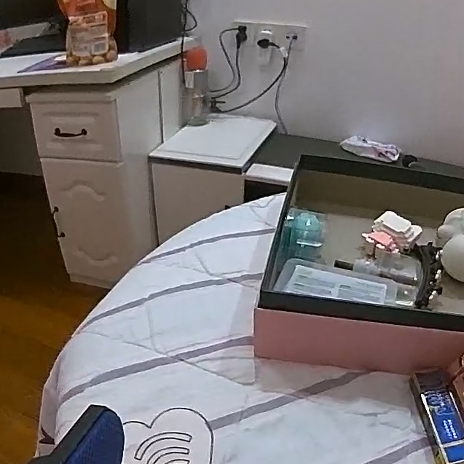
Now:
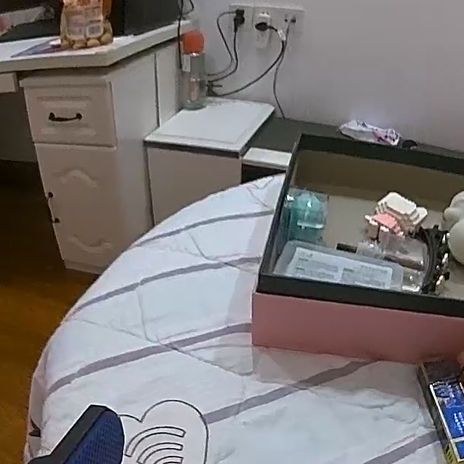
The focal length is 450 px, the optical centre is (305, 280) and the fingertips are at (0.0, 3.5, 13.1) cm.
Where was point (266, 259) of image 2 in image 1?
[267, 276]
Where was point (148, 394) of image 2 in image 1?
[157, 402]
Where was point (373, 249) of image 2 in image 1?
[369, 266]
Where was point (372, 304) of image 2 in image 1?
[368, 318]
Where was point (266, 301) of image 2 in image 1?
[267, 315]
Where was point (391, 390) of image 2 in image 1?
[385, 399]
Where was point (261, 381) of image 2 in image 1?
[263, 390]
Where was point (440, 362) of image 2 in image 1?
[432, 373]
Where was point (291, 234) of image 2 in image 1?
[290, 252]
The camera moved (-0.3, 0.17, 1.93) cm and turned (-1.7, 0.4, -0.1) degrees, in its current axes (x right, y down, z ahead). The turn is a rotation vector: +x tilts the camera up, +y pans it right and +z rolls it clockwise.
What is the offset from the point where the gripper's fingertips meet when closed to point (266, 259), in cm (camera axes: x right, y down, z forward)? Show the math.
Match in image 1: (267, 276)
Lens distortion: small
With the camera's turn undone = (267, 276) rotated by (1.7, -0.4, 0.1) degrees = (264, 263)
Disparity in y = 263 − 259 = 4 px, too small to triangulate
Depth ≈ 28.5 cm
Right of the camera = (x − centre x) × depth ÷ focal length = (266 − 305) × 28.5 ÷ 450 = -2.5 cm
Down from the camera = (y − centre y) × depth ÷ focal length = (259 − 280) × 28.5 ÷ 450 = -1.3 cm
From the fingertips = (right, down, depth) − fingertips = (-2.5, -1.3, 28.5) − (0.0, 3.5, 13.1) = (-2.5, -4.8, 15.4) cm
If I closed now, would that point be between the fingertips? no
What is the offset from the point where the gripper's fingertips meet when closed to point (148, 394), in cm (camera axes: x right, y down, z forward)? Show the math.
Match in image 1: (157, 402)
Lens distortion: too large to triangulate
Depth ≈ 25.5 cm
Right of the camera ≈ -9.5 cm
Down from the camera ≈ 6.9 cm
From the fingertips = (right, down, depth) − fingertips = (-9.5, 6.9, 25.5) − (0.0, 3.5, 13.1) = (-9.5, 3.4, 12.4) cm
If I closed now, would that point be between the fingertips? no
